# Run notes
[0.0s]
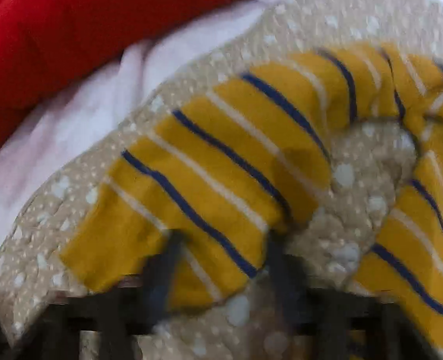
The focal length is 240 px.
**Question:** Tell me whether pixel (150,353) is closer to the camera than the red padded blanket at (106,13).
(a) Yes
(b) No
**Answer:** (a)

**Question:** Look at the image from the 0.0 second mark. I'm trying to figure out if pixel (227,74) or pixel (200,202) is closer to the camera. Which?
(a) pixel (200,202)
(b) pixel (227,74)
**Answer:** (a)

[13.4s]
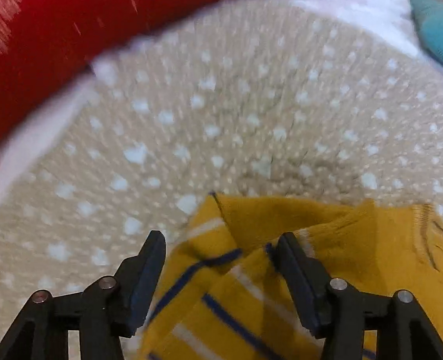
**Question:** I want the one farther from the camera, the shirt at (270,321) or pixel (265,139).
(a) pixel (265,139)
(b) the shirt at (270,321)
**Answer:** (a)

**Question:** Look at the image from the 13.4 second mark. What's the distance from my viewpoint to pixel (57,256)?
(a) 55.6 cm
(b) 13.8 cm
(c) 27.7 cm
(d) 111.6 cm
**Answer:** (b)

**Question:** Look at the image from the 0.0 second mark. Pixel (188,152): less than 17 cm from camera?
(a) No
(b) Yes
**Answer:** (b)

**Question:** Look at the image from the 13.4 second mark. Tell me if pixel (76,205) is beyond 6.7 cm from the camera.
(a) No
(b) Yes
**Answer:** (b)

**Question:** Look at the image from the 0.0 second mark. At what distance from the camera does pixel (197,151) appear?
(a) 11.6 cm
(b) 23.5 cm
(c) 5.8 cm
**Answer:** (a)

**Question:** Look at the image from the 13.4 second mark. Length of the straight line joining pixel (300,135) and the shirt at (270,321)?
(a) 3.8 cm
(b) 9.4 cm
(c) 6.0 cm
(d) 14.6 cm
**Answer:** (d)

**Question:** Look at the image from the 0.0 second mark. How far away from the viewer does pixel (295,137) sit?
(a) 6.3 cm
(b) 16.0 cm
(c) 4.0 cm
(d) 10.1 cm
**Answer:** (d)

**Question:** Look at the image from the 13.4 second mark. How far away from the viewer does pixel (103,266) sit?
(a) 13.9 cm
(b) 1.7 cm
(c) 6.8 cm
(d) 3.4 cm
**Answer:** (a)

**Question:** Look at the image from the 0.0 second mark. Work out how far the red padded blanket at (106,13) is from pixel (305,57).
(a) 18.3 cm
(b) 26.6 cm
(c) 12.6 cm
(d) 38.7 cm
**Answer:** (a)

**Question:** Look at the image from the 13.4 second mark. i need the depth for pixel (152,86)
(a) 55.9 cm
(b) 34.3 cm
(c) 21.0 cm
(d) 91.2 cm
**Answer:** (c)

